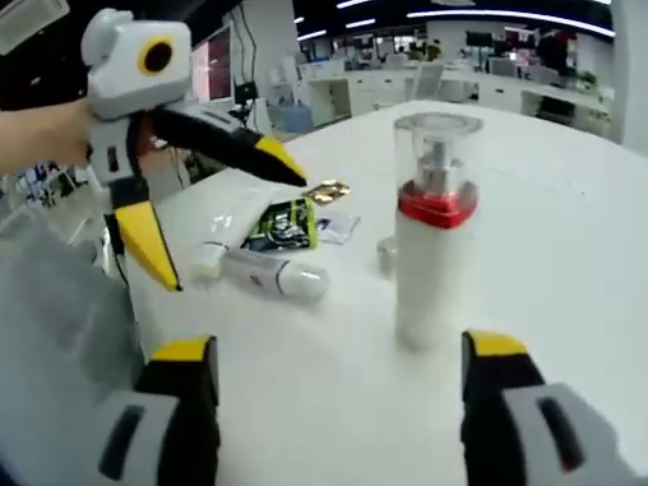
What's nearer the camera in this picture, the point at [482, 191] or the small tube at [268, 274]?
the small tube at [268, 274]

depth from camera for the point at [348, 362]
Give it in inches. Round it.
8 inches

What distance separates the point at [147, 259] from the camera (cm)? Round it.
11 centimetres

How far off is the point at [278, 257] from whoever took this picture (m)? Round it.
0.32 metres

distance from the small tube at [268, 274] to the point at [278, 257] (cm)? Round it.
6 centimetres

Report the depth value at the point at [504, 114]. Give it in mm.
722 millimetres

